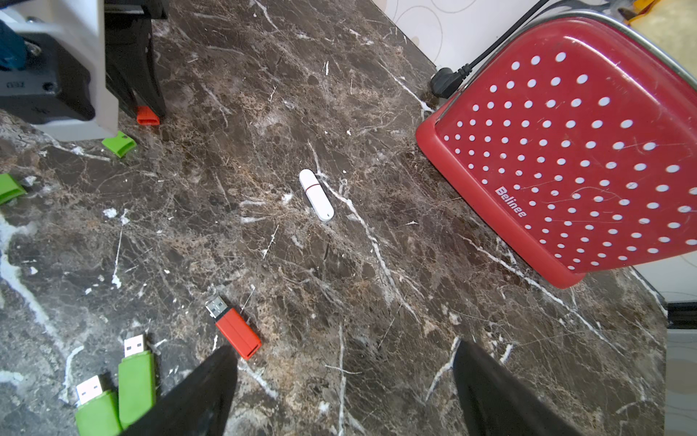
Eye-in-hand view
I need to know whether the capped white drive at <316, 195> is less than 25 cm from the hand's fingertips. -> Yes
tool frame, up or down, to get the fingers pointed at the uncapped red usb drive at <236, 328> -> Down
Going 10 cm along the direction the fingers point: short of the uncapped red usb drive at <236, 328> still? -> No
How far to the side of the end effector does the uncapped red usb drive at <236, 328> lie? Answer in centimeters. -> 9.3 cm to the left
